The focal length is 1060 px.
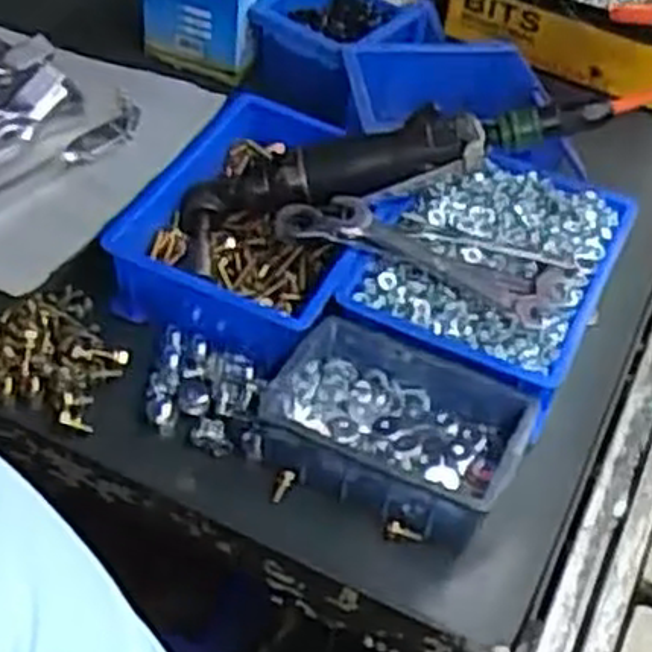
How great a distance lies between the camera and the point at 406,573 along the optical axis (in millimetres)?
595

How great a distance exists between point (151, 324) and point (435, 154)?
221 mm

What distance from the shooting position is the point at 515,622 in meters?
0.580

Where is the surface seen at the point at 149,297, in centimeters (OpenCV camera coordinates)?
(-11.7, -1.9, 69.8)

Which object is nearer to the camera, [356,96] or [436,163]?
[436,163]

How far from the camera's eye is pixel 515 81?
0.874 metres

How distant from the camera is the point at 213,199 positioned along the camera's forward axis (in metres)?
0.731

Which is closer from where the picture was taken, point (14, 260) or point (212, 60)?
point (14, 260)

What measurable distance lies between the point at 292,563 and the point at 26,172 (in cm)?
37.0

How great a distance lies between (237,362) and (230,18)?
1.106 feet

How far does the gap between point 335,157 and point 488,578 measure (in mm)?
297

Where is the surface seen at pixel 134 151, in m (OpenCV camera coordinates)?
(-0.154, -0.140, 0.847)

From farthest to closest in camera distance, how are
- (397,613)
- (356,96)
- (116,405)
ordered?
(356,96)
(116,405)
(397,613)

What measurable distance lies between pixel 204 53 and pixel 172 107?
6.4 centimetres

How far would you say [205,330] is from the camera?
2.295 feet

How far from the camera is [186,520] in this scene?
61.3cm

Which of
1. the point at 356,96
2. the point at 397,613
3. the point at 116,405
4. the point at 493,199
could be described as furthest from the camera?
the point at 356,96

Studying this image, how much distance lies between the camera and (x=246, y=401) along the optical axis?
0.658 metres

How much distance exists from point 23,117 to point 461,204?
0.336 meters

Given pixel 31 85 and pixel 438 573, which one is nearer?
pixel 438 573

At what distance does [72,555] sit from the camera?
0.888ft

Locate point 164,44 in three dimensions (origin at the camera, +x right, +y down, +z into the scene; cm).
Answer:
(-14.0, -24.3, 91.4)

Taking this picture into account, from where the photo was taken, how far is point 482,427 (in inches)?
25.42
